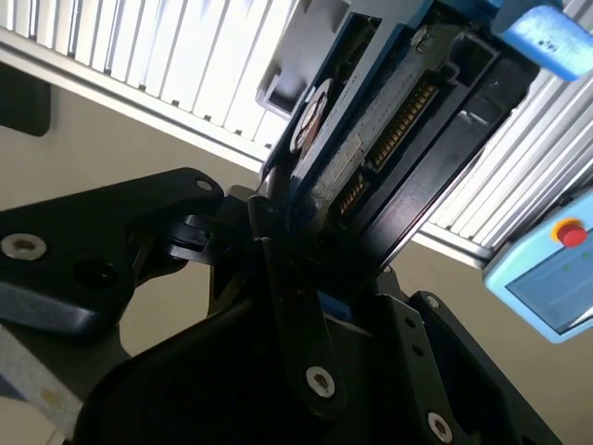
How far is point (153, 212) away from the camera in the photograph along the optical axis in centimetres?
9.0

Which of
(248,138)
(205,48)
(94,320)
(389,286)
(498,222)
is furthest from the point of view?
(498,222)

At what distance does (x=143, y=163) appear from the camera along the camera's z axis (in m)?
1.35

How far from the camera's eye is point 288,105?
420 millimetres

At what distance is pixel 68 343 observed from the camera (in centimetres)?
6.3

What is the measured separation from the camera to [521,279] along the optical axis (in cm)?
51.2

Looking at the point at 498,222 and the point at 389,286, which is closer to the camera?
the point at 389,286

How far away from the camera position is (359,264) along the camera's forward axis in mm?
111

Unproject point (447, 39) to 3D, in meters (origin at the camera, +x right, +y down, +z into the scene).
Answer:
(0.038, -0.045, 0.090)

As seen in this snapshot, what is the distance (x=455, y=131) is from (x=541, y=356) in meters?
2.36

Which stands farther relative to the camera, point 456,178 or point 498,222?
point 498,222

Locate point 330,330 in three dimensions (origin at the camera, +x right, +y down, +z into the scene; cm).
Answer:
(0.9, 2.8, 9.2)

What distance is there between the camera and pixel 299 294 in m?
0.09

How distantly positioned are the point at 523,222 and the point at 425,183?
0.50m

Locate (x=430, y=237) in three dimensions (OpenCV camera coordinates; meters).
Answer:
(0.195, 0.025, 0.527)

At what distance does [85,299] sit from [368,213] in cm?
7.4

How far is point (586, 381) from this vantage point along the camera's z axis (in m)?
2.04

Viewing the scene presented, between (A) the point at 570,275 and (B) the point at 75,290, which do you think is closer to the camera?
(B) the point at 75,290

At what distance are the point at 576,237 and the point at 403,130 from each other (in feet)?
1.58

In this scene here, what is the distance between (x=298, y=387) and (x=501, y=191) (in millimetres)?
503

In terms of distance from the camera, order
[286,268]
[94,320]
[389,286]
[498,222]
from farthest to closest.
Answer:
1. [498,222]
2. [389,286]
3. [286,268]
4. [94,320]

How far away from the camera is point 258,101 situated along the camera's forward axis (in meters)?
0.43

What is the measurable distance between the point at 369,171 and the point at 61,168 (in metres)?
1.57
